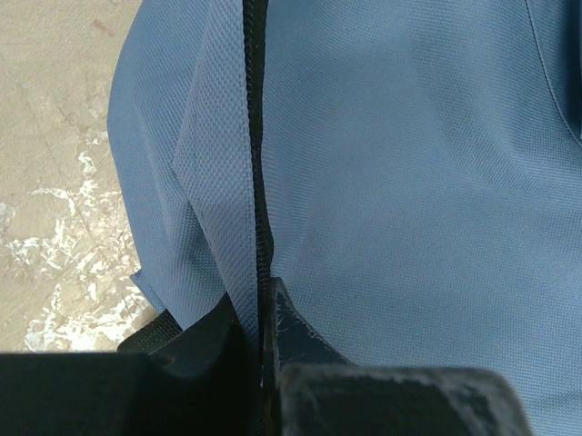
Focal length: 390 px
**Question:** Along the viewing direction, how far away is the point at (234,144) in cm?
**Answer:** 9.2 centimetres

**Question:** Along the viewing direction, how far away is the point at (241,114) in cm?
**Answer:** 9.1 centimetres

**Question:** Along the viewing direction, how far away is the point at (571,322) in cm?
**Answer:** 18.5 centimetres

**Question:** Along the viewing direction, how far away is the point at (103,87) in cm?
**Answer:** 20.1 centimetres

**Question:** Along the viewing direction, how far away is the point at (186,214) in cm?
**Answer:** 14.1 centimetres

